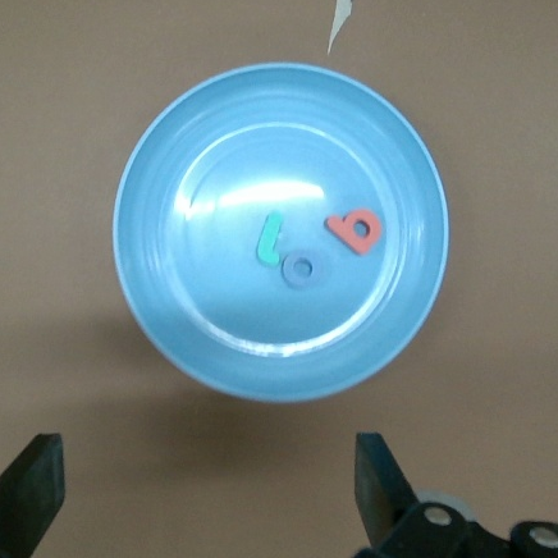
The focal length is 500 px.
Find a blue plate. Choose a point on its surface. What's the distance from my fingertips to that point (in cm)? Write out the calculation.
Where the fingertips would meet: pixel (210, 443), depth ≈ 16.4 cm
Blue plate: pixel (282, 219), depth ≈ 30.5 cm
Ahead = object depth - fingertip depth = 30.5 - 16.4 = 14.1 cm
Right of the fingertips ≈ 3.5 cm
Down from the fingertips ≈ -8.5 cm
Total distance = √(ahead² + right² + down²) = √(14.1² + 3.5² + (-8.5)²) = 16.8 cm
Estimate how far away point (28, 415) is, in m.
0.30
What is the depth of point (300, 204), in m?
0.31
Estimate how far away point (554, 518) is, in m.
0.33
